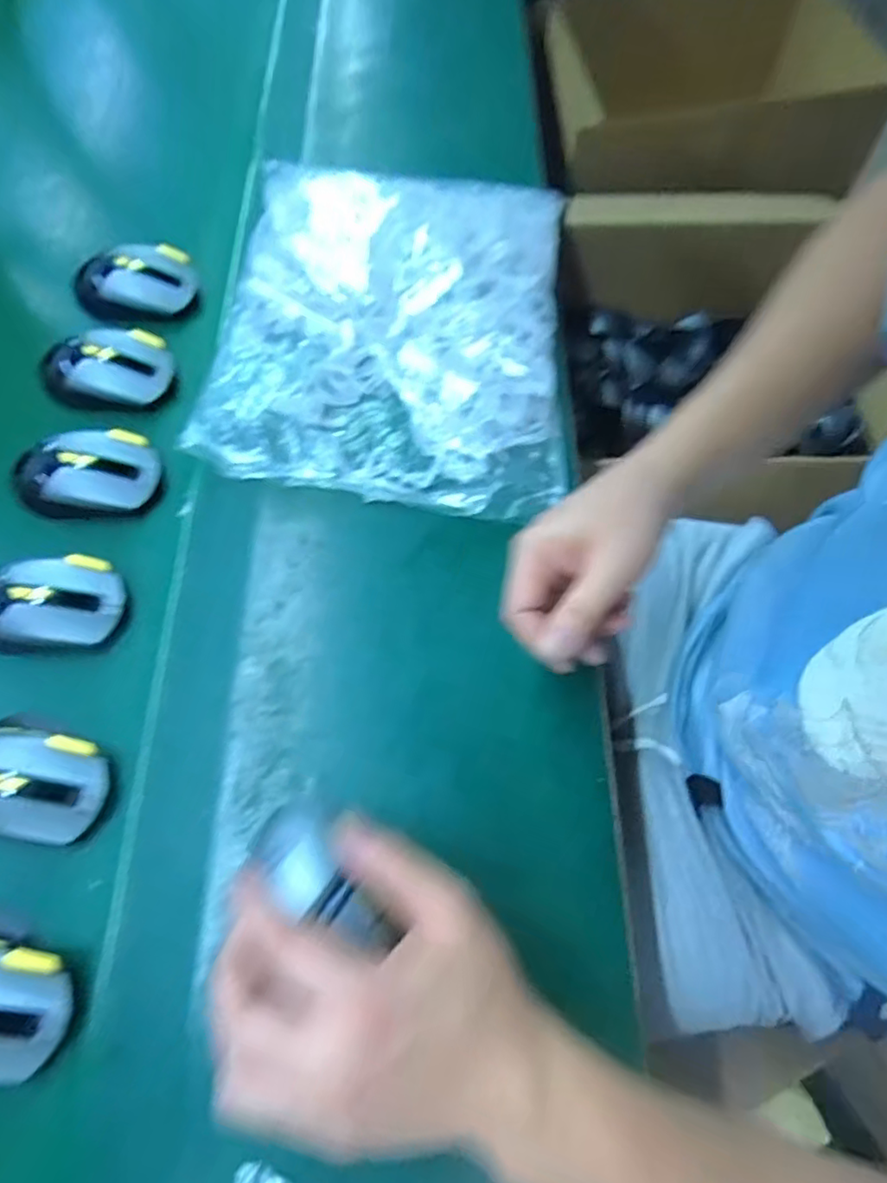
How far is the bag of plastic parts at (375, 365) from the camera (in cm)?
52.6
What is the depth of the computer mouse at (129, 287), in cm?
57.0
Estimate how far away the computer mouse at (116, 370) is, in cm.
52.5
